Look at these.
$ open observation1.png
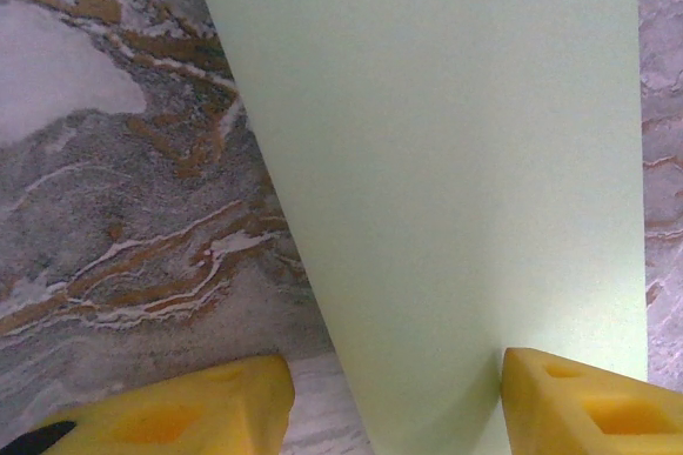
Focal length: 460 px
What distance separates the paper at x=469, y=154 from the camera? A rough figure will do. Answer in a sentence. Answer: In this image, the depth of the paper at x=469, y=154 is roughly 9 centimetres.
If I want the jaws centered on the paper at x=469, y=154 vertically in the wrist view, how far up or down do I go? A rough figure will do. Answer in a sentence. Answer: In the tool frame, the up-or-down offset from the tool line to the paper at x=469, y=154 is 4 centimetres up.
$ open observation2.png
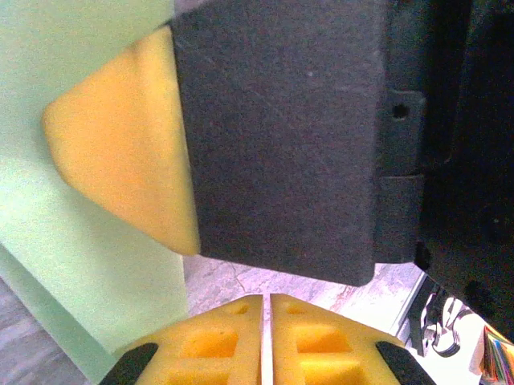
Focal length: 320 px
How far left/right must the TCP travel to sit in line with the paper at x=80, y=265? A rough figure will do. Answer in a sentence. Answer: With respect to the gripper tips, the lateral displacement of the paper at x=80, y=265 is 5 centimetres to the left.
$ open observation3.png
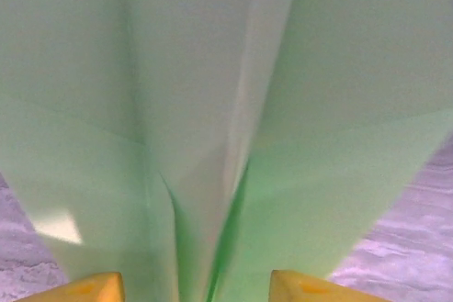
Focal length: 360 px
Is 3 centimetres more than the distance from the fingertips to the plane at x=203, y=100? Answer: No
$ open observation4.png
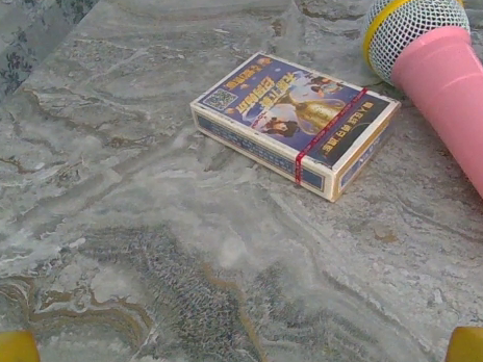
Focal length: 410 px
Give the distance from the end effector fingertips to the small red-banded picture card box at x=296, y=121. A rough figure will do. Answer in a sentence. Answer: The straight-line distance between the gripper tips and the small red-banded picture card box at x=296, y=121 is 13 centimetres.
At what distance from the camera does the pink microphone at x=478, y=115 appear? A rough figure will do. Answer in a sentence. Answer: Judging by eye, the pink microphone at x=478, y=115 is 17 centimetres from the camera.
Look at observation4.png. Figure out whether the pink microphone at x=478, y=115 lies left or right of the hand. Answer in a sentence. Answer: To bring the tool in line with the pink microphone at x=478, y=115, nudge it right.
